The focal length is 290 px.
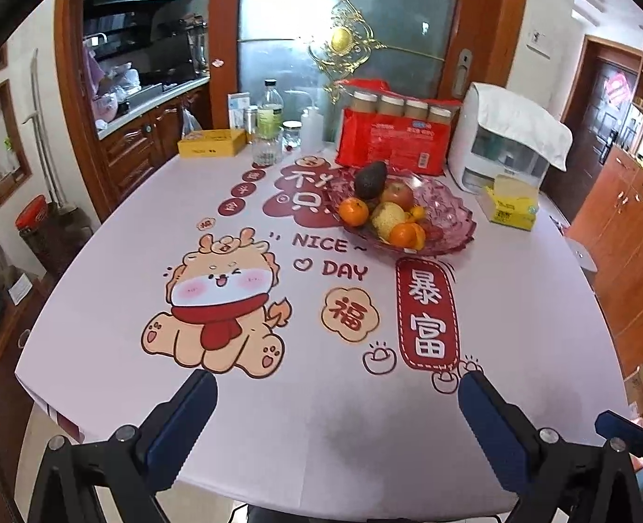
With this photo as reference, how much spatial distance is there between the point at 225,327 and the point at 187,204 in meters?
0.33

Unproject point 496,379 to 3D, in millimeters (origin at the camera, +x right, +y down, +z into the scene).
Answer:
(244, 159, 324)

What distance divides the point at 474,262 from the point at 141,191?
0.77 m

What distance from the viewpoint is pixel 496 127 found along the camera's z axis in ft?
1.70

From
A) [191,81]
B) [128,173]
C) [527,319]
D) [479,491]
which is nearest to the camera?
[479,491]

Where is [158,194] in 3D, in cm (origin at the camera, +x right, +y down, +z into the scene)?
(-38.3, -16.5, 59.2)

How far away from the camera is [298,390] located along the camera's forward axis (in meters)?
0.31

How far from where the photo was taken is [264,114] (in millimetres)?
709

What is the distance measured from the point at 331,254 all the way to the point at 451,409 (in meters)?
0.30

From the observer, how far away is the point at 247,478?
9.12 inches

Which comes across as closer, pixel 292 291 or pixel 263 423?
pixel 263 423

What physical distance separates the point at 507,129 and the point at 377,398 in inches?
24.81

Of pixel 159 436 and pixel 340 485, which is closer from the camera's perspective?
pixel 159 436

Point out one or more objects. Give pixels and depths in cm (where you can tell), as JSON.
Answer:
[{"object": "tablecloth", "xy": [336, 408], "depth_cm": 29.6}, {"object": "white appliance", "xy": [499, 146], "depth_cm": 57.5}, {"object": "avocado", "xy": [370, 178], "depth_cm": 51.1}, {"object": "pink glass fruit bowl", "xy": [453, 216]}, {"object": "yellow tissue box", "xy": [512, 202], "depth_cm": 57.1}, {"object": "apple", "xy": [397, 193], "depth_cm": 51.7}]

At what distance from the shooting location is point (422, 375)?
329 millimetres

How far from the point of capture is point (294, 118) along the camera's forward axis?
0.77 meters

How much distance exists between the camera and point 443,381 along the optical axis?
12.70 inches

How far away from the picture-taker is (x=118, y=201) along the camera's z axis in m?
1.24
